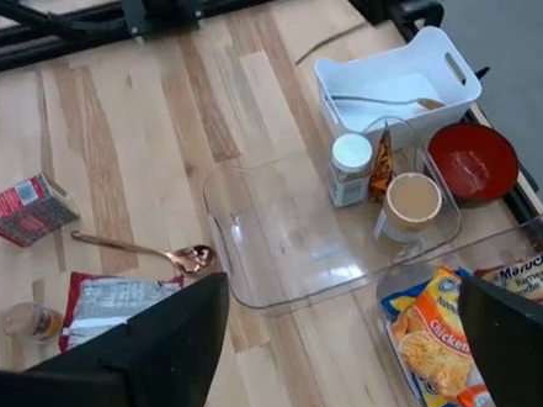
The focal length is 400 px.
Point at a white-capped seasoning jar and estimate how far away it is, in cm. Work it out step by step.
Location: (351, 149)
Endpoints: (329, 168), (370, 172)
Size in the image = √((370 - 329)² + (172 - 168)²) = 41 px
True size ≈ 4.8 cm
Depth = focal length · true size / size in the image = 400 · 4.8 / 41 = 46.8 cm
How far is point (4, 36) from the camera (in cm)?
65.3
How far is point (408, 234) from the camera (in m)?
0.439
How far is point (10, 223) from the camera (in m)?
0.479
